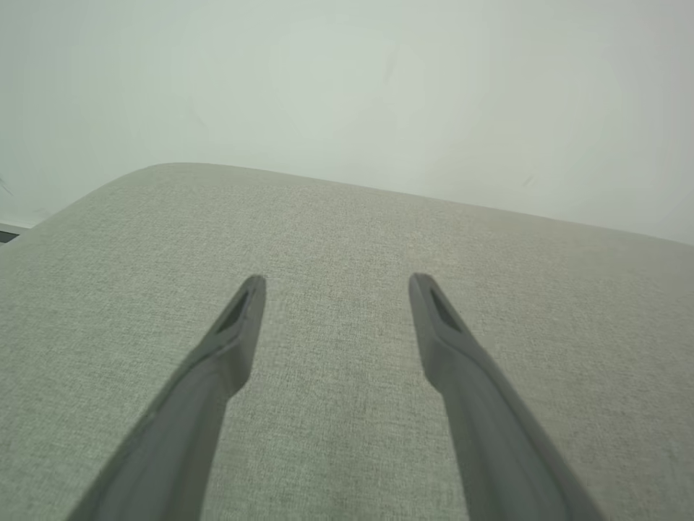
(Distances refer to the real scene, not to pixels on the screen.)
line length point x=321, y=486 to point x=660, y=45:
697 mm.
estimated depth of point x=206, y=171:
453 mm.
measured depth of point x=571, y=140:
570 mm.
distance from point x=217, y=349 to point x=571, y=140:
660 mm.
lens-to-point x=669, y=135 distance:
553 mm.
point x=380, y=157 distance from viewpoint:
607 mm.
